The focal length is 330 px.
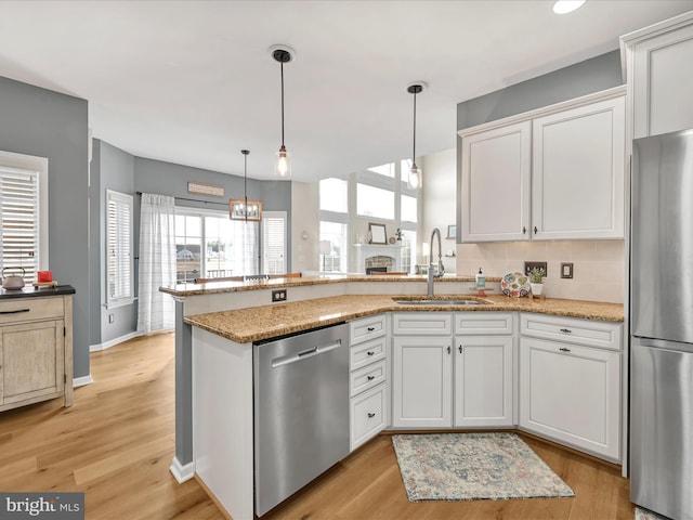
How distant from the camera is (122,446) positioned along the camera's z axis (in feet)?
7.19

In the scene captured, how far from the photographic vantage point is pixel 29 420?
2.53m

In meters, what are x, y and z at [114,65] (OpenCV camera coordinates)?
(-1.79, -1.50, 2.57)

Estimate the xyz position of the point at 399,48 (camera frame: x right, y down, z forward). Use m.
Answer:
(0.37, -1.50, 2.35)

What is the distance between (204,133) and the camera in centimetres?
414

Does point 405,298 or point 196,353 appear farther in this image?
point 405,298

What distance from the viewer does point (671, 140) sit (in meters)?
1.57

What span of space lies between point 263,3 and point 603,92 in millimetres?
2255

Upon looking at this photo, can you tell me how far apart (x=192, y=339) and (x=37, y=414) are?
192 centimetres

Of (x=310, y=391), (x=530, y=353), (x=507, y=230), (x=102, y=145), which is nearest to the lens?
(x=310, y=391)

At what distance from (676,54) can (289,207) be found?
5.91 m

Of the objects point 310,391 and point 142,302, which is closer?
point 310,391

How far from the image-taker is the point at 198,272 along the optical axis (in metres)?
6.02

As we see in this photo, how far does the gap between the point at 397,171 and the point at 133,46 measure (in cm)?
806

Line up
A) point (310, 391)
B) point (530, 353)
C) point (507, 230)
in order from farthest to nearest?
point (507, 230) → point (530, 353) → point (310, 391)

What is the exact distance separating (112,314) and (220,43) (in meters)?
4.00

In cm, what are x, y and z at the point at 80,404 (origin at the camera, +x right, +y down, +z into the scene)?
(-223, 121, 279)

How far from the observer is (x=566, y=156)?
2414mm

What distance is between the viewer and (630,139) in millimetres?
1784

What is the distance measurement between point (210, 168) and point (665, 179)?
20.0 feet

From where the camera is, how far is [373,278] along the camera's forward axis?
2.93 metres

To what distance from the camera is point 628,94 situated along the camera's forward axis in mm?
1775

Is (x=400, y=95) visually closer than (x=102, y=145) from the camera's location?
Yes
